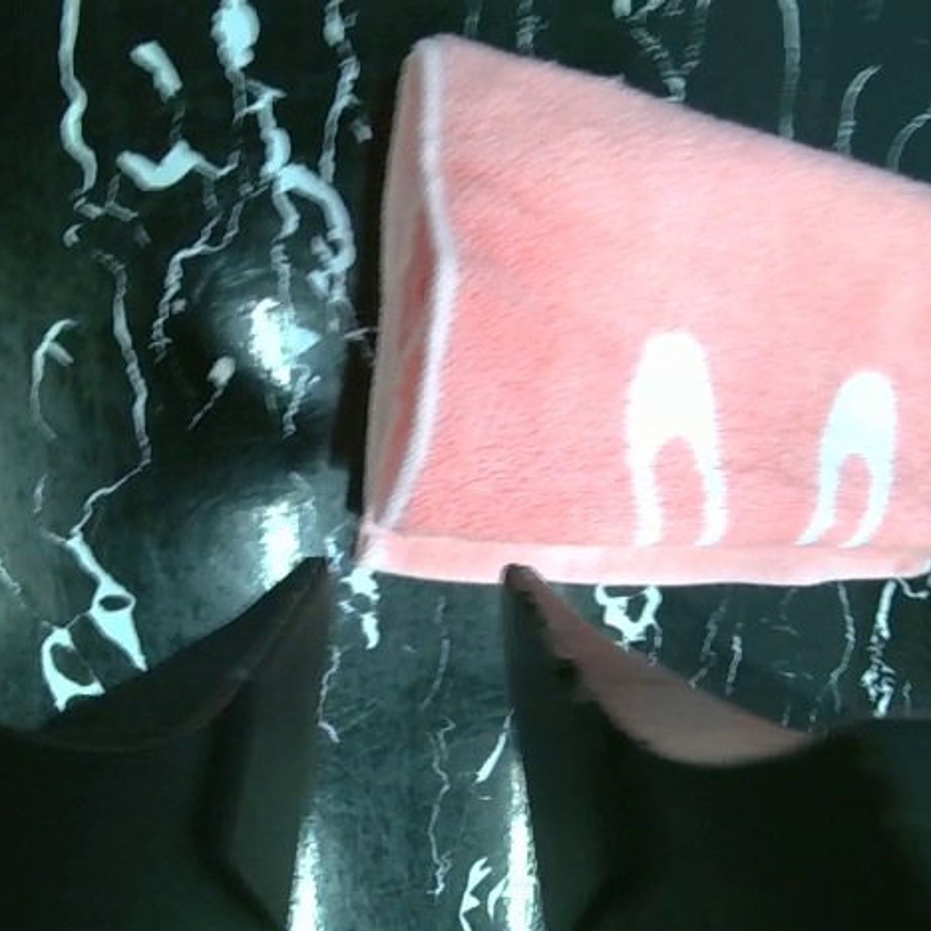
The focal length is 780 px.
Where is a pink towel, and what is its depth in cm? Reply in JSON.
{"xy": [695, 349], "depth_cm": 21.0}
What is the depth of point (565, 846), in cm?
8.1
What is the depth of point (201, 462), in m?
0.196
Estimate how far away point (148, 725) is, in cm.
7.1
